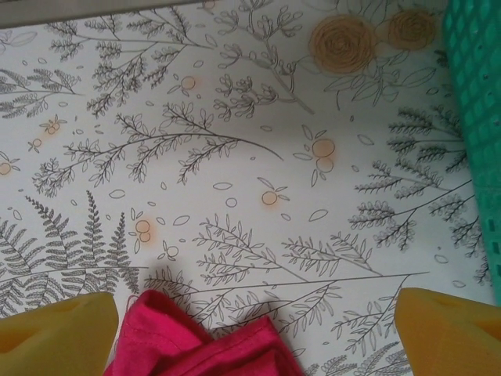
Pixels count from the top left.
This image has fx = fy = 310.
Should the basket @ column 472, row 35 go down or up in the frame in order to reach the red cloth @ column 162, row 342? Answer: down
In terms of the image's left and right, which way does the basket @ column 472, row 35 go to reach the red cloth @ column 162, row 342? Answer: left
